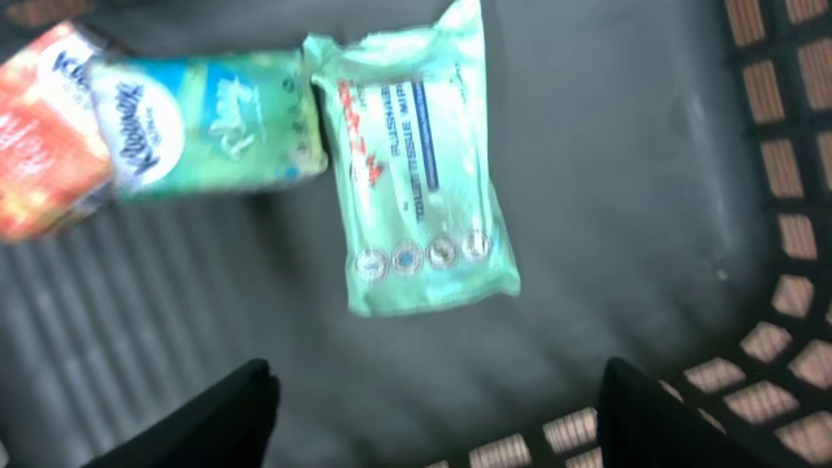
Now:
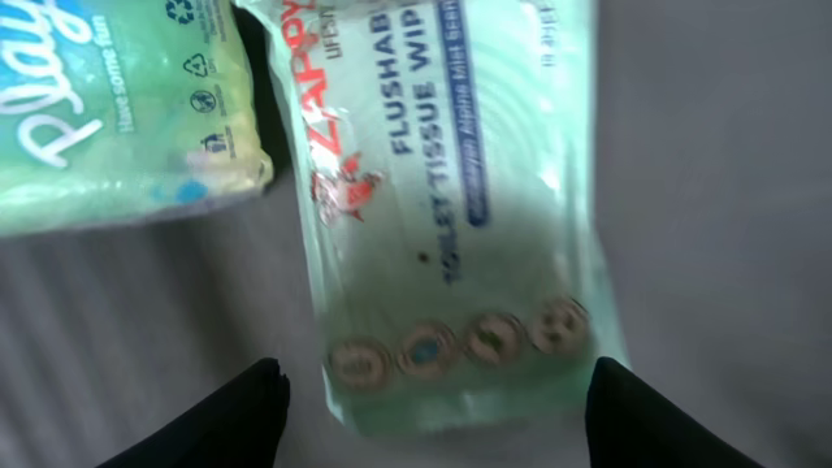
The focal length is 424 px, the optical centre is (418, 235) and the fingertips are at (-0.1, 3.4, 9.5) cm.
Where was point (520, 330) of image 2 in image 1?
[456, 247]
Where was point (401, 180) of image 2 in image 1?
[395, 169]
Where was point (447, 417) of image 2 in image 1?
[417, 301]
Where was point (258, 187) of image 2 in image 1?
[319, 170]
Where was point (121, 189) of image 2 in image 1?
[261, 169]
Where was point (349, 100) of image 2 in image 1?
[371, 130]
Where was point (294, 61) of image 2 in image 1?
[345, 110]
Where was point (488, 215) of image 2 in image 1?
[438, 186]
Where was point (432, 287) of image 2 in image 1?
[410, 223]
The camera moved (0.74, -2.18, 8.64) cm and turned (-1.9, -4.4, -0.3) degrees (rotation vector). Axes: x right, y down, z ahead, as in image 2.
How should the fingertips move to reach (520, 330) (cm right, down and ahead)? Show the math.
Match in image 1: (456, 247)
Lens distortion: small
With the camera's turn undone = (456, 247) rotated by (1.9, 4.4, 0.3) degrees = (489, 233)
Disparity in y = 233 - 330 = -97 px
Pixels from centre = 233 - 235 = -2 px
Depth = (focal length * move down - pixels from centre * move ahead) / disparity = (424 * (-2.18) - (-2) * 8.64) / (-97) = (-924.32 - (-17.28)) / (-97) = -907.04 / (-97) = 9.4 cm
Right of the camera = (x - centre x) * depth / focal length = (520 - 418) * 9.4 / 424 = 2.3 cm
Down from the camera = (y - centre y) * depth / focal length = (330 - 235) * 9.4 / 424 = 2.1 cm
Offset = (right, down, depth) - fingertips = (2.3, 2.1, 9.4) - (-0.1, 3.4, 9.5) = (2.4, -1.3, -0.1) cm
Is that point where the fingertips would close? maybe
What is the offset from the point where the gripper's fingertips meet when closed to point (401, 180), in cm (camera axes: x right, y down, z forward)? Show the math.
Match in image 1: (395, 169)
Lens distortion: small
With the camera's turn undone = (395, 169) rotated by (1.9, 4.4, 0.3) degrees = (428, 155)
Disparity in x = 428 - 401 = 27 px
Pixels from centre = 428 - 418 = 10 px
Depth = (focal length * move right - pixels from centre * move ahead) / disparity = (424 * 0.74 - 10 * 8.64) / 27 = (313.76 - 86.4) / 27 = 227.36 / 27 = 8.4 cm
Right of the camera = (x - centre x) * depth / focal length = (401 - 418) * 8.4 / 424 = -0.3 cm
Down from the camera = (y - centre y) * depth / focal length = (180 - 235) * 8.4 / 424 = -1.1 cm
Offset = (right, down, depth) - fingertips = (-0.3, -1.1, 8.4) - (-0.1, 3.4, 9.5) = (-0.2, -4.5, -1.1) cm
Is that point where the fingertips would close? no
